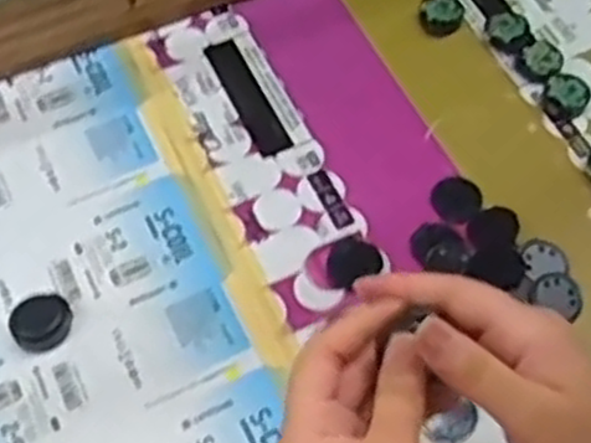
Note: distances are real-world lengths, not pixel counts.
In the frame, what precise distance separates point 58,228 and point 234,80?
5.64 inches

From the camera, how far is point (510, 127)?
1.858ft

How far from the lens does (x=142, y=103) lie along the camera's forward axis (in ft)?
1.934

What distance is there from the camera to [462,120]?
1.869 feet

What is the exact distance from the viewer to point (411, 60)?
60.0cm

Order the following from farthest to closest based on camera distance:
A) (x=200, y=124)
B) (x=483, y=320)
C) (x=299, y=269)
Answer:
1. (x=200, y=124)
2. (x=299, y=269)
3. (x=483, y=320)

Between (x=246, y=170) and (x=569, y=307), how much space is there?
0.670ft

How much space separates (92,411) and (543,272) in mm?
250

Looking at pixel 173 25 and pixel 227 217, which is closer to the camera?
pixel 227 217

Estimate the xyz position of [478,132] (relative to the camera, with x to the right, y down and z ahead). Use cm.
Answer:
(11.3, -5.5, 56.5)

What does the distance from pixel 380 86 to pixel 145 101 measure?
14.8 cm

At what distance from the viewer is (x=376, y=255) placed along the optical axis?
524 millimetres

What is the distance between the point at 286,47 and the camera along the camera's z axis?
23.89 inches

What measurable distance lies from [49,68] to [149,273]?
168 millimetres

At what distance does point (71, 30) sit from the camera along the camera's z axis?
1.936ft

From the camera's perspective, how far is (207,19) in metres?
0.626

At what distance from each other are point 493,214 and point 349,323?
0.204 meters

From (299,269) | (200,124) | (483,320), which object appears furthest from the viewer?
(200,124)

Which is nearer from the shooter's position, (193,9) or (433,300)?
(433,300)

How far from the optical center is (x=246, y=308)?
51.3 cm

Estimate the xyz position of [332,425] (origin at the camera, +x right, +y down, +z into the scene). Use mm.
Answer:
(14, 73, 338)

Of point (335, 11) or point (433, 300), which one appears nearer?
point (433, 300)

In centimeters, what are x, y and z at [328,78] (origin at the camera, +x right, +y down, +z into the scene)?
(2.1, -9.2, 59.4)
